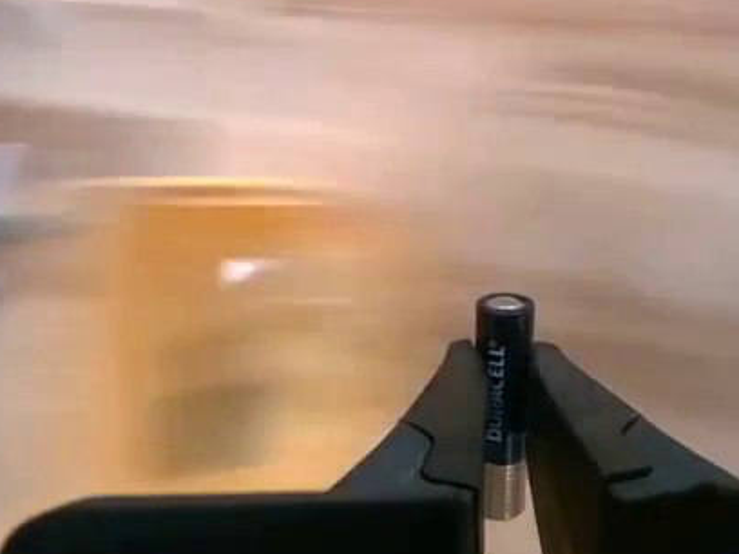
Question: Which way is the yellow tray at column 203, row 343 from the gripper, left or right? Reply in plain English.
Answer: Left!

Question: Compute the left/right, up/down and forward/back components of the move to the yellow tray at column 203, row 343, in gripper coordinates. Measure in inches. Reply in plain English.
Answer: Move 4.5 inches left, 2.3 inches down and 4.8 inches forward.

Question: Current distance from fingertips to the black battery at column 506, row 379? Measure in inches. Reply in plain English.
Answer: My estimate: 0.5 inches.

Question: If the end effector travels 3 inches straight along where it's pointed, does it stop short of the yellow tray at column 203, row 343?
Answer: yes

